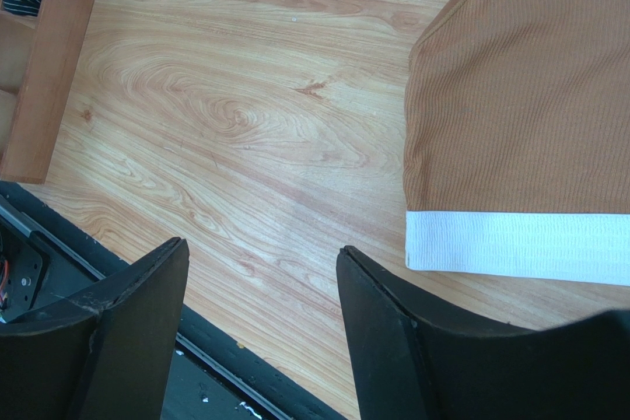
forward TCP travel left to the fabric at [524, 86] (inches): 4.0
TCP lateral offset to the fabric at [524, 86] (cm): right: 14.6
